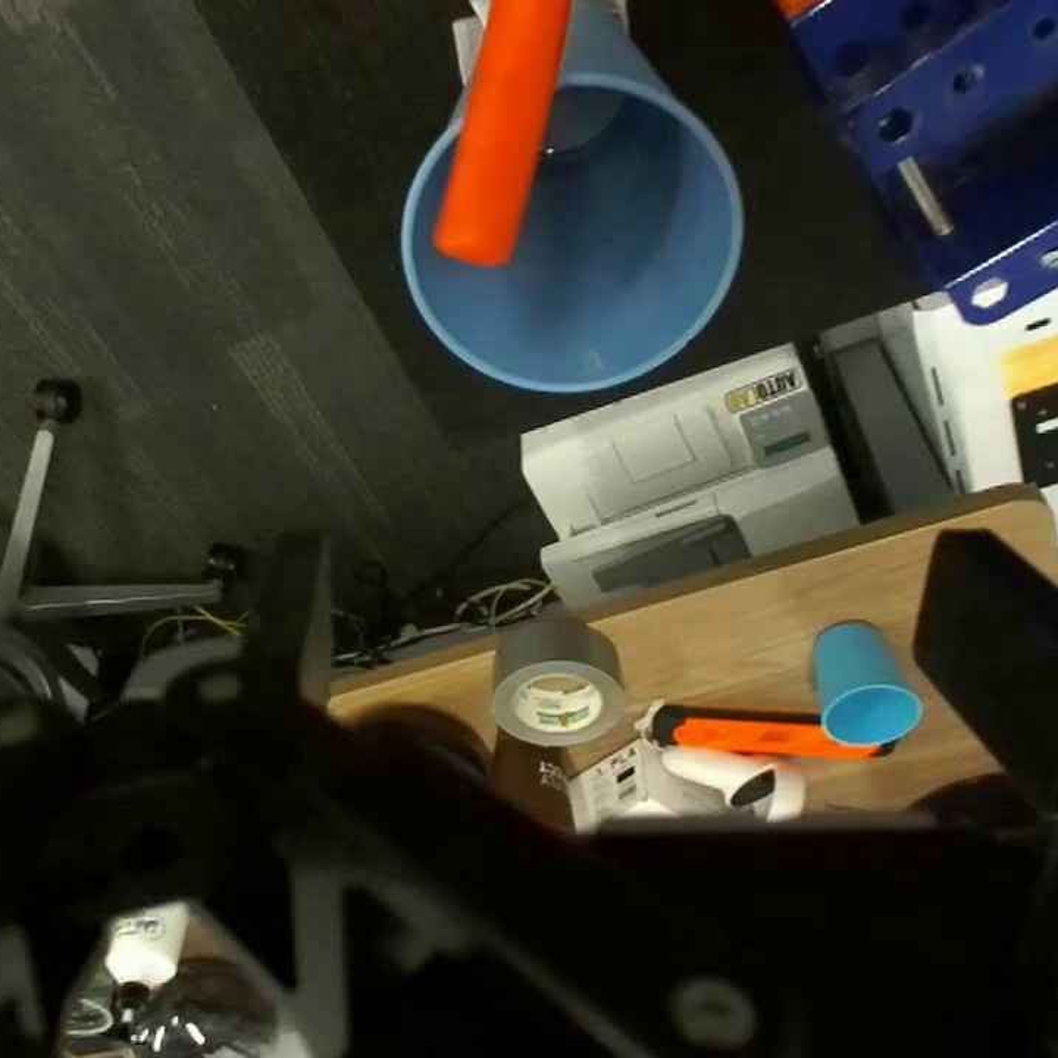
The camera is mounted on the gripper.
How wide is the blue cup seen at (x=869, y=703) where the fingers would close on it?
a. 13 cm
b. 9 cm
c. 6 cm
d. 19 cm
c
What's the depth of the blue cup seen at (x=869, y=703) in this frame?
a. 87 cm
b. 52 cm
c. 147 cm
a
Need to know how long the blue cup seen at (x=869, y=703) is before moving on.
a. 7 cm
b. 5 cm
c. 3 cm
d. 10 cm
d
